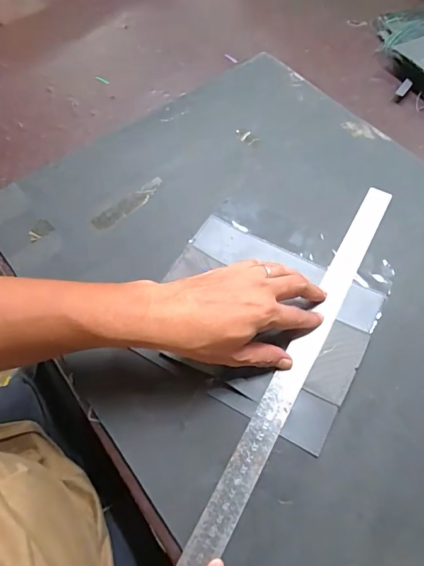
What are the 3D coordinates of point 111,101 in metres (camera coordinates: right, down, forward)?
(-0.147, -0.272, 0.582)

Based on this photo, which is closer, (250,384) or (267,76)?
(250,384)

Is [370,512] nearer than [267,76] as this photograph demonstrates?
Yes

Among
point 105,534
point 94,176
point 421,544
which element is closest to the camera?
point 421,544

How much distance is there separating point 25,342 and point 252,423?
20.0 cm

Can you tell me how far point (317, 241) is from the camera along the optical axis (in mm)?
436

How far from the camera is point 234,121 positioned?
53.8 centimetres

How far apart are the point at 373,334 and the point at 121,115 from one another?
46.3 cm

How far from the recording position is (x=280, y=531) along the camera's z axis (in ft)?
1.05

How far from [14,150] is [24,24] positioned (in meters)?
0.34

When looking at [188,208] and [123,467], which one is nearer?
[123,467]

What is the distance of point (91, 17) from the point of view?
797 mm

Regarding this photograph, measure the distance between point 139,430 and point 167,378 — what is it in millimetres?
50

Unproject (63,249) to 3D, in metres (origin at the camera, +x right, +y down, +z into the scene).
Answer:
(-0.168, -0.040, 0.469)

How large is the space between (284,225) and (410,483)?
0.938 ft

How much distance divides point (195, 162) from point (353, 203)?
213 mm

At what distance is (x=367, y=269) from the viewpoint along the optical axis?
409mm

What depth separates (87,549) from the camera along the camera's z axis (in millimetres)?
352

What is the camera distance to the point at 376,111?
20.75 inches

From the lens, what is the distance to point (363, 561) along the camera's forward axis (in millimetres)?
304

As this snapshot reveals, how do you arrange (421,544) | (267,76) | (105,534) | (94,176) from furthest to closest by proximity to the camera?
(267,76) > (94,176) > (105,534) > (421,544)

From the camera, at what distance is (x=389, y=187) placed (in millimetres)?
457

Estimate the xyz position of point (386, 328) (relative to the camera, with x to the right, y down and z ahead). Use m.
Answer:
(0.180, 0.047, 0.377)
